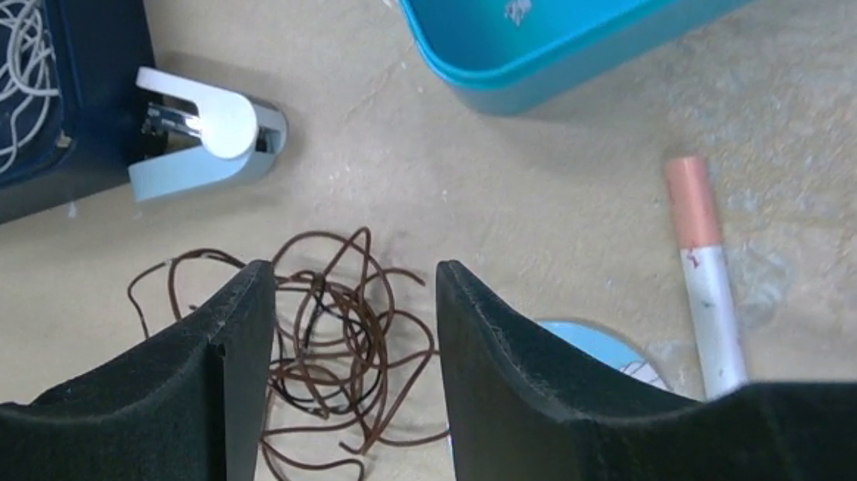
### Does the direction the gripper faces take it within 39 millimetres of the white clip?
no

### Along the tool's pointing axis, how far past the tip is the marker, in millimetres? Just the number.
42

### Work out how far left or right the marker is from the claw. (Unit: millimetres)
111 right

